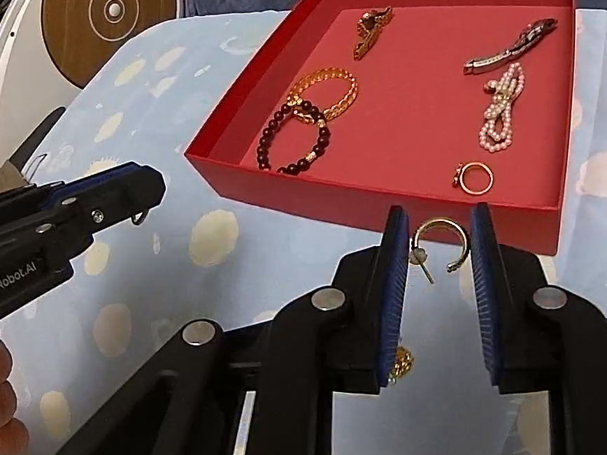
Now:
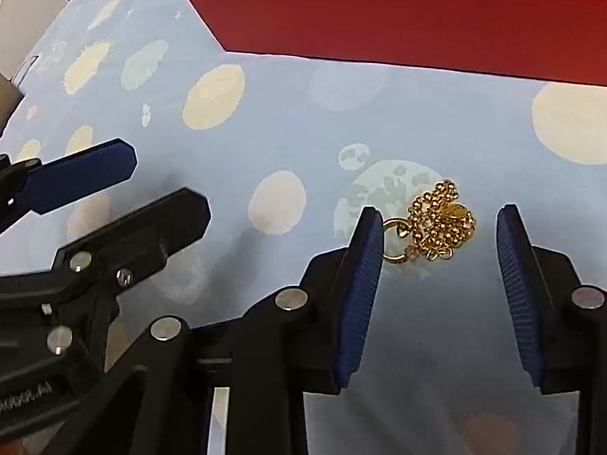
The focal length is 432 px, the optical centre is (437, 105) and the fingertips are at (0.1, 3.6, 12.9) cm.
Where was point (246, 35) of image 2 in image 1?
[236, 192]
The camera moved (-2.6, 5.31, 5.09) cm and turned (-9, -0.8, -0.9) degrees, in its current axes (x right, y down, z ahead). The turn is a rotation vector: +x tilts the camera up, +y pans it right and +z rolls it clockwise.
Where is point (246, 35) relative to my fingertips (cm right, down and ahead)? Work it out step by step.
Same point in image 1: (236, 192)
Lens distortion: too large to triangulate
Depth ≈ 22.3 cm
Right of the camera ≈ -10.7 cm
Down from the camera ≈ -3.9 cm
Offset = (right, down, depth) - fingertips = (-10.7, -3.9, 22.3) - (0.1, 3.6, 12.9) = (-10.8, -7.5, 9.4) cm
Between the fingers? no
